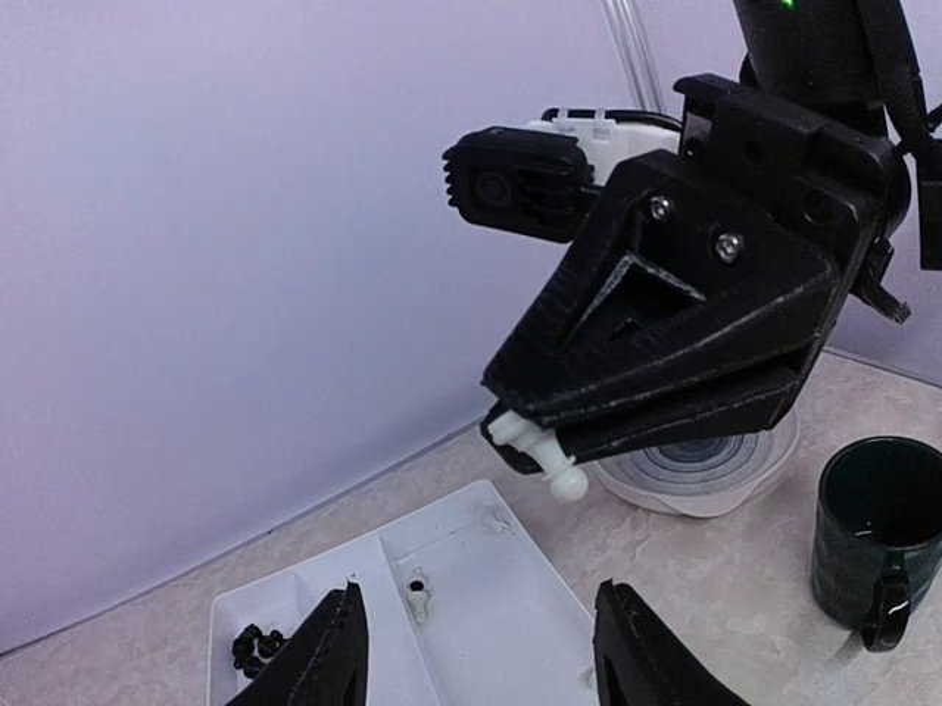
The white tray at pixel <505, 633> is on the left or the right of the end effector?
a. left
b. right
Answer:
b
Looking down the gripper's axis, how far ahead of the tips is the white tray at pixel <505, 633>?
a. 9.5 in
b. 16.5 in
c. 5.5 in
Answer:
c
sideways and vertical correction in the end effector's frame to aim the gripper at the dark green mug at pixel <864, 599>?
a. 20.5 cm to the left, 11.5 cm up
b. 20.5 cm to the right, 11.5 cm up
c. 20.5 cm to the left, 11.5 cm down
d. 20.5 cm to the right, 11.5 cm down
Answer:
d
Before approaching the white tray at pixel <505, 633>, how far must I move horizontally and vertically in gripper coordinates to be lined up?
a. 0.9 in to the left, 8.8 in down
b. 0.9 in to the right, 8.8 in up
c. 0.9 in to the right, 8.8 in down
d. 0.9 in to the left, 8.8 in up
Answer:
c
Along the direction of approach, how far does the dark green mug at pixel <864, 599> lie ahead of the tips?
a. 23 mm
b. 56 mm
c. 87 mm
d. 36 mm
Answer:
b
